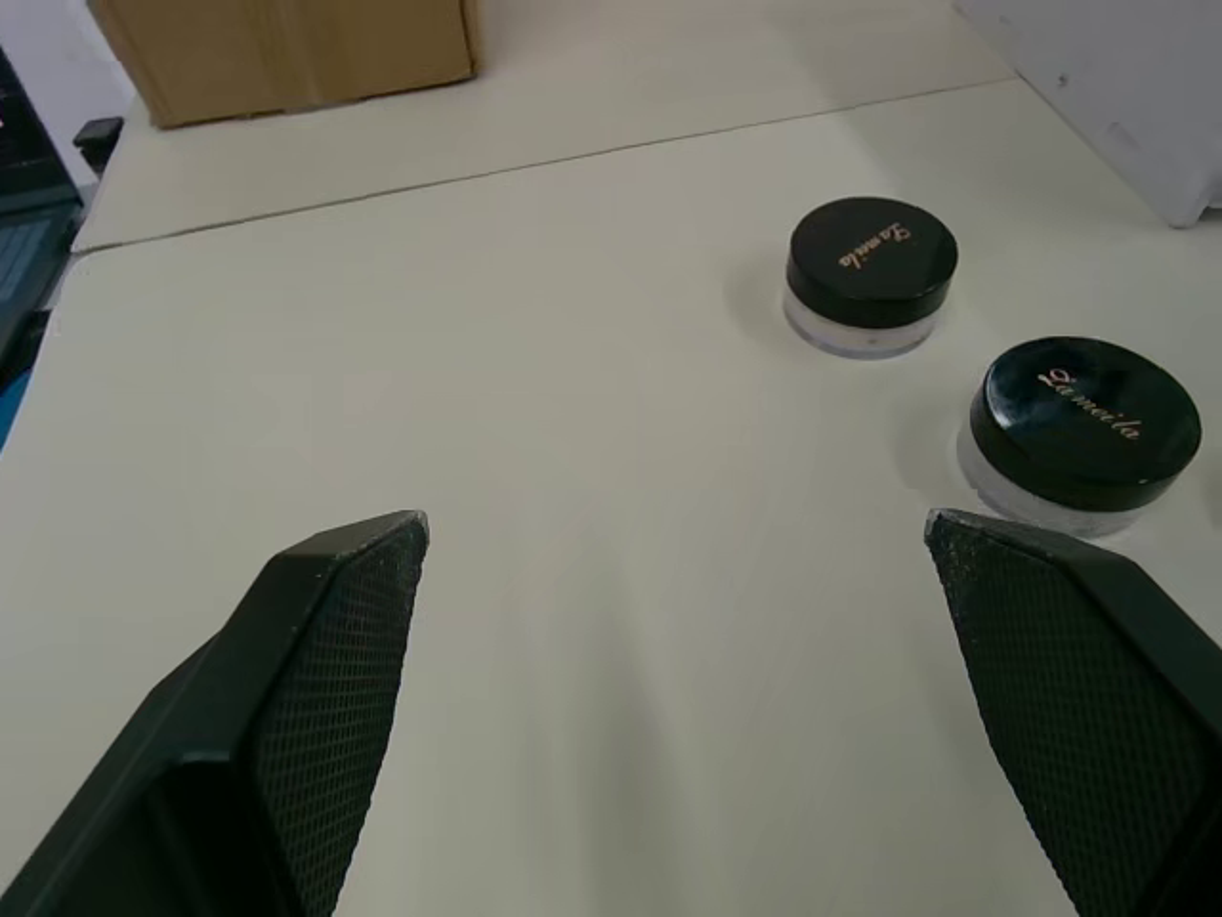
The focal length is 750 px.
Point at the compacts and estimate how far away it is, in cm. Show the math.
Pixel: (871, 274)
Edge pixels: (785, 266), (948, 289)
Apparent size = √((948 − 785)² + (289 − 266)²) = 165 px
Actual size ≈ 5.0 cm
Distance from the camera = focal length × actual size / apparent size = 750 × 5.0 / 165 = 22.7 cm
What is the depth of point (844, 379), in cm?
24.0
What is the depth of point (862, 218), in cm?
24.5
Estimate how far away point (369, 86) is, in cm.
35.6
